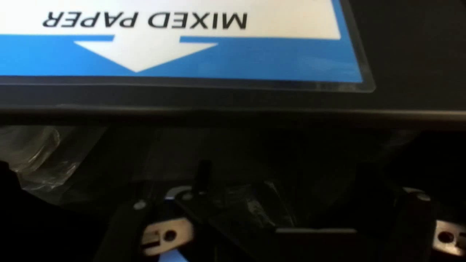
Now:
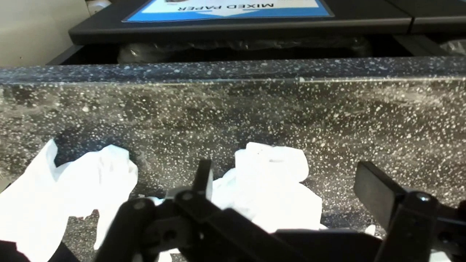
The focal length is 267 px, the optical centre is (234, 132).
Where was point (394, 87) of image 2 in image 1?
out of view
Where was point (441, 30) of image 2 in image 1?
out of view
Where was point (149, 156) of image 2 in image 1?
out of view
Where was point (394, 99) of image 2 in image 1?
out of view
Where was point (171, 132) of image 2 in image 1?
out of view
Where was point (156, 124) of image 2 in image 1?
out of view
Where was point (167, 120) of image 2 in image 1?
out of view
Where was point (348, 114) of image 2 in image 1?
out of view
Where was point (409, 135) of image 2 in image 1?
out of view
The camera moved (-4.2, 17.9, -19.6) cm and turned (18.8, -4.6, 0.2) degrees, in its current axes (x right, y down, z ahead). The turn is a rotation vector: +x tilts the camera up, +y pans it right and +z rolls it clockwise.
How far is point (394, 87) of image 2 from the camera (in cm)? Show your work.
In image 1: out of view, so can't triangulate
Depth ≈ 19.5 cm
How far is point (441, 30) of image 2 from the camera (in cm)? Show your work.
In image 1: out of view, so can't triangulate
Depth ≈ 33.4 cm
